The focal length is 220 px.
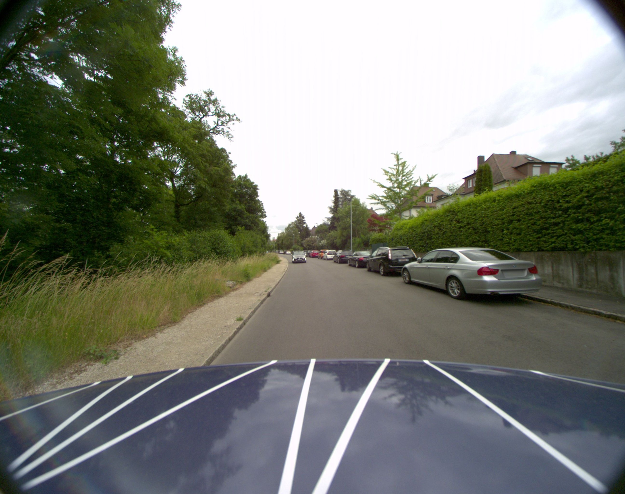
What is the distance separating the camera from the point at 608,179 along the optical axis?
5556mm

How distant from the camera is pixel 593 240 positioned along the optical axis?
577 cm

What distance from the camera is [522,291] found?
5.09 meters

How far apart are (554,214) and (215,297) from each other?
10.8m

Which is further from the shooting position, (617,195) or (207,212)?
(207,212)

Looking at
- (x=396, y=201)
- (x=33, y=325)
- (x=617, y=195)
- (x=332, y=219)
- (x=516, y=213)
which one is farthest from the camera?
(x=332, y=219)

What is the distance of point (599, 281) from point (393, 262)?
6.31 meters

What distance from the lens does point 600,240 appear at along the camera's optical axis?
6.23 m

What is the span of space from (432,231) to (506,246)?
16.0 ft

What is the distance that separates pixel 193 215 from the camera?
639 inches

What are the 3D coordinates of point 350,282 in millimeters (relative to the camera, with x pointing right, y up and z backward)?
(1796, -1612, -10726)

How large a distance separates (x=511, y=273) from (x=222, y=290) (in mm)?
8235

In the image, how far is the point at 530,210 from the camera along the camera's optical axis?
7218 millimetres

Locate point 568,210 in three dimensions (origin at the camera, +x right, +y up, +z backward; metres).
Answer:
(7.15, 1.09, -6.15)

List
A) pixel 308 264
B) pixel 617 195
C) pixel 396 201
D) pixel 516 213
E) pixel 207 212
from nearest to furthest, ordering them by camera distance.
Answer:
pixel 617 195 < pixel 516 213 < pixel 207 212 < pixel 308 264 < pixel 396 201

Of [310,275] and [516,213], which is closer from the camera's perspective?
[516,213]

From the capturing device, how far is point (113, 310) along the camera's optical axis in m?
4.22

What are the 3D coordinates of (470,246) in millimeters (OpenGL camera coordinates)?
(7061, 131, -9911)

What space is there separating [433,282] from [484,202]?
5.61 m

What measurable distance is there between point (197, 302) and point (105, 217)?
645 cm

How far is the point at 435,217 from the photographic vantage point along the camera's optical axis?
1294 centimetres

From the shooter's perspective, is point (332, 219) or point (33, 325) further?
point (332, 219)

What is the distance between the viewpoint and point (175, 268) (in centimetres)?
790
